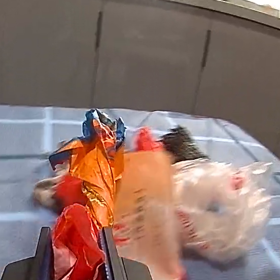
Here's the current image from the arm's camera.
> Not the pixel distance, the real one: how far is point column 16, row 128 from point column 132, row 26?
Estimated: 910mm.
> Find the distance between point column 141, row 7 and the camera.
I'd estimate 1153mm.
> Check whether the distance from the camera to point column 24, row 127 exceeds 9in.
yes
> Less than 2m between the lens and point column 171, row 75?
yes
